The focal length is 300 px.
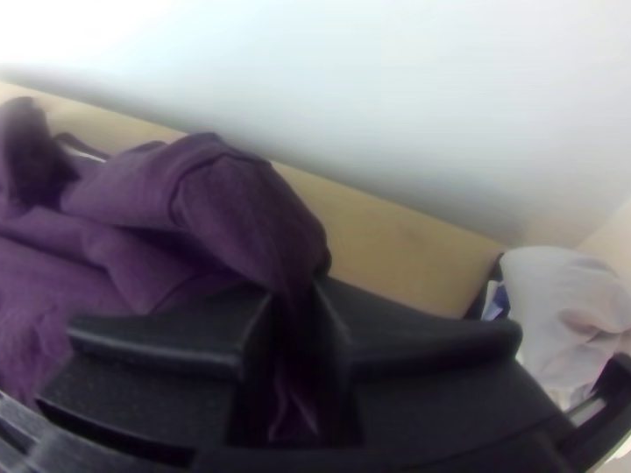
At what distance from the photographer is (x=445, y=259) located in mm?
341

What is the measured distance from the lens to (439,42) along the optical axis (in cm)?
27.3

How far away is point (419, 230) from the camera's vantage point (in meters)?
0.349

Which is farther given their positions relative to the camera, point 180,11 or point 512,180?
point 512,180

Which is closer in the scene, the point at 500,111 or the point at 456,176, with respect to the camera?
the point at 500,111

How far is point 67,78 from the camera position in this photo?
335 millimetres

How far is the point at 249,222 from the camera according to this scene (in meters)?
0.093

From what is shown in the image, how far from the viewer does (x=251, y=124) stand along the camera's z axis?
40.6 centimetres

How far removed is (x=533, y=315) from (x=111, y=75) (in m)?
0.593

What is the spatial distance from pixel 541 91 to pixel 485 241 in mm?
231

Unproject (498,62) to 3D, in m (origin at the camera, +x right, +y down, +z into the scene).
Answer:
(0.232, -0.205, 0.275)

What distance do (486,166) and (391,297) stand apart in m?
0.287

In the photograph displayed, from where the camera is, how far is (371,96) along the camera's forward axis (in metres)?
0.350

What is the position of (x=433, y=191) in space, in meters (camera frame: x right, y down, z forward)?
(0.198, -0.071, 0.473)

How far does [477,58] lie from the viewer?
27.8 centimetres

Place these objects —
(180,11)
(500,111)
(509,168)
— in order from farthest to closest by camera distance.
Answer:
(509,168) > (500,111) > (180,11)

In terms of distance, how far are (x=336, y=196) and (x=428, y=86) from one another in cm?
18.5

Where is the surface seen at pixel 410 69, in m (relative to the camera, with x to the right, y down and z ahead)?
(0.118, -0.197, 0.310)

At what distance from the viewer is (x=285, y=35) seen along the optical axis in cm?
29.2

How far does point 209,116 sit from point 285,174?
0.182 metres

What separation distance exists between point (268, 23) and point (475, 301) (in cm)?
40.7

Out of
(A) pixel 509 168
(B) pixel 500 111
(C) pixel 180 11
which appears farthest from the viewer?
(A) pixel 509 168
